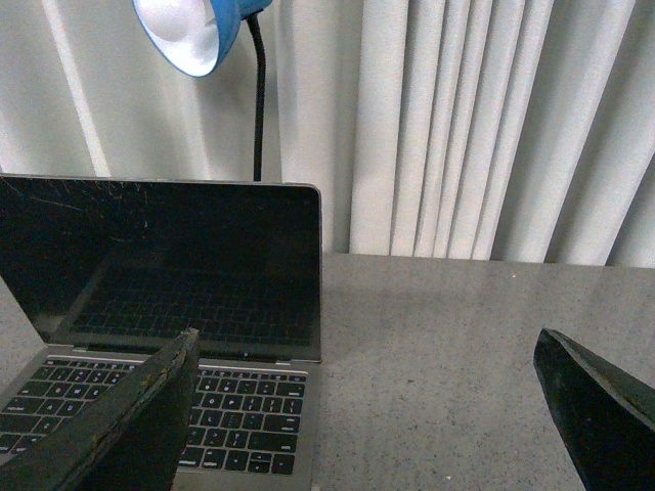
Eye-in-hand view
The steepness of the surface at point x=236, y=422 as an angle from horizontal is 0 deg.
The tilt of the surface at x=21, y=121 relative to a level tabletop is 87 deg.
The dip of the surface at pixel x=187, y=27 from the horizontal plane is 64 deg.
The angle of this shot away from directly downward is 60 deg.
